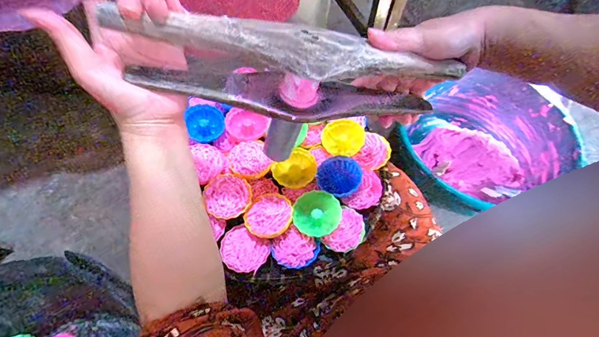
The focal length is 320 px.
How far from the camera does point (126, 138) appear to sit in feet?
0.921

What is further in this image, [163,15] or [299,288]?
[299,288]

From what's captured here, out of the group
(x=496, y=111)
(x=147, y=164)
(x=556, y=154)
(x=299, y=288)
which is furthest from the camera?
(x=496, y=111)

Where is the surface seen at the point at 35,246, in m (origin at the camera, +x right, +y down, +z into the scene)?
(-0.672, 0.199, 0.806)

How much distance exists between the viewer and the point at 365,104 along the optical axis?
1.108 ft

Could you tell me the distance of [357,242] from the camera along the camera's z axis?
413 mm

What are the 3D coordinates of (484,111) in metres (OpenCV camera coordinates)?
(0.542, -0.167, 0.955)

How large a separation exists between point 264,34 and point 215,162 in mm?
222

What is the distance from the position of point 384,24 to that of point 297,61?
789 mm

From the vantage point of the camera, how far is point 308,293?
57.1cm

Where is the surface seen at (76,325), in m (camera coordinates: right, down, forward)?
(-0.368, 0.259, 0.524)

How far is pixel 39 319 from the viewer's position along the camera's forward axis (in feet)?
1.651

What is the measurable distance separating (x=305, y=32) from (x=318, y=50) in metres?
0.024

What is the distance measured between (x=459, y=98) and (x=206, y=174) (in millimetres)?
828

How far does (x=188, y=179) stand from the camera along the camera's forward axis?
300 mm

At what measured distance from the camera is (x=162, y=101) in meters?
0.280

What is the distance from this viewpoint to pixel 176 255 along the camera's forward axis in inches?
10.99

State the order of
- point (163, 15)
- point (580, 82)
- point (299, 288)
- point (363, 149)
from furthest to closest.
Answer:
point (299, 288), point (363, 149), point (580, 82), point (163, 15)

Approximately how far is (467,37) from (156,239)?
1.088 feet

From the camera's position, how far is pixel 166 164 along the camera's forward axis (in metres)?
0.288

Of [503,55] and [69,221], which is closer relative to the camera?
[503,55]

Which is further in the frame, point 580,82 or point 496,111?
point 496,111

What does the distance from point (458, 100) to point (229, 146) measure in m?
0.770
